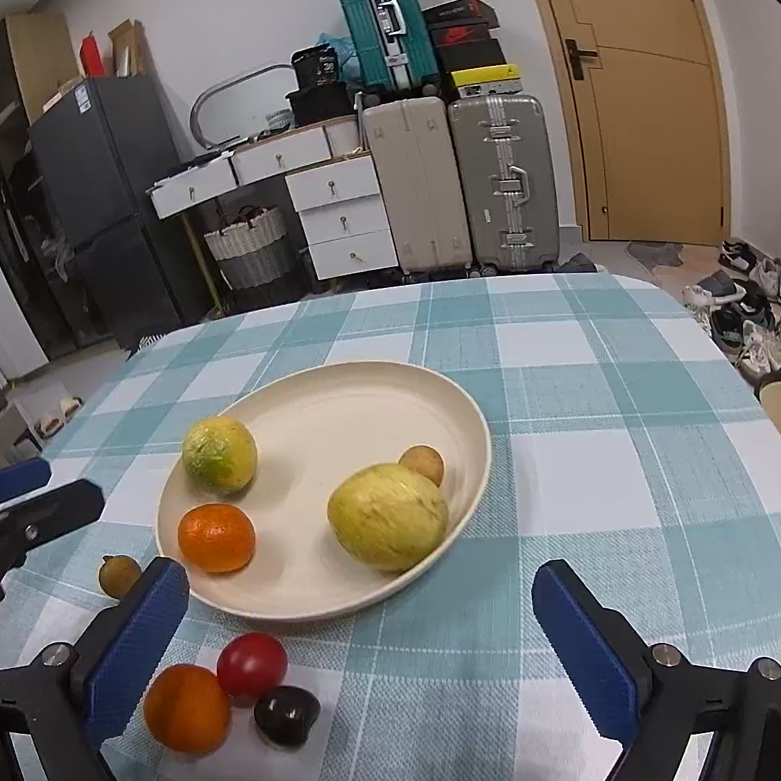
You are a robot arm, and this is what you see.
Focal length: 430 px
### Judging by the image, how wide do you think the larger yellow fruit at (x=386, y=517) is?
5.3 centimeters

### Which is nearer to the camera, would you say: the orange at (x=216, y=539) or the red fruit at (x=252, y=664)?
The red fruit

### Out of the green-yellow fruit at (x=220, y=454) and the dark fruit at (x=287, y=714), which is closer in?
The dark fruit

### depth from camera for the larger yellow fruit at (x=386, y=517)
19.3 centimeters

